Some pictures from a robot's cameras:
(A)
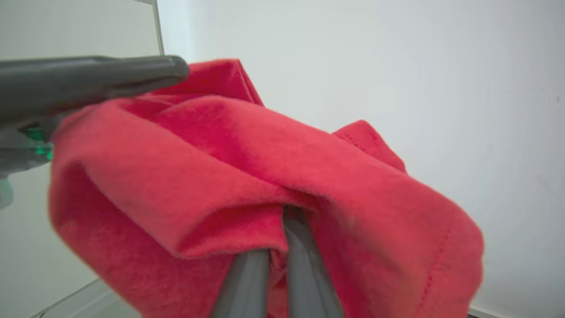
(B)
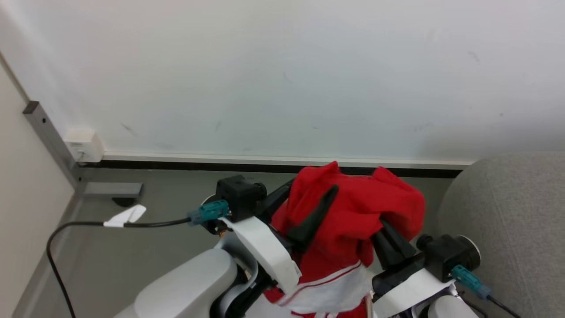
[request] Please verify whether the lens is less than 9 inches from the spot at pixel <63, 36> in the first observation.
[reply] No
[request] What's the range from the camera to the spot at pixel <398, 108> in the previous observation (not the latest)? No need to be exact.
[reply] 20 inches
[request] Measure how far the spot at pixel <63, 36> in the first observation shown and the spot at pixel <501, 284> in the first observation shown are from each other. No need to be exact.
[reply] 48 inches
